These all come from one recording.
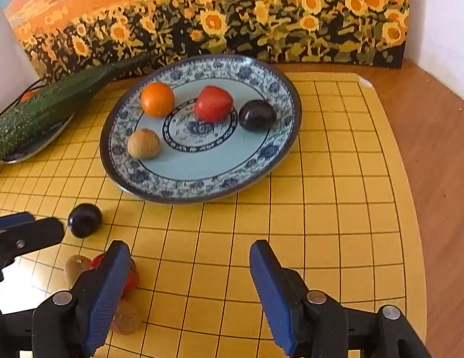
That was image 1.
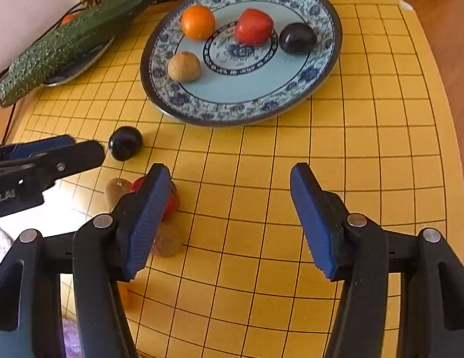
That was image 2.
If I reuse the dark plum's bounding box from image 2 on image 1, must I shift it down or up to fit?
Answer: Down.
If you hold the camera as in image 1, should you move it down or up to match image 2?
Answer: Down.
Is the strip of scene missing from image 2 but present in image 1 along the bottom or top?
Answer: Top.
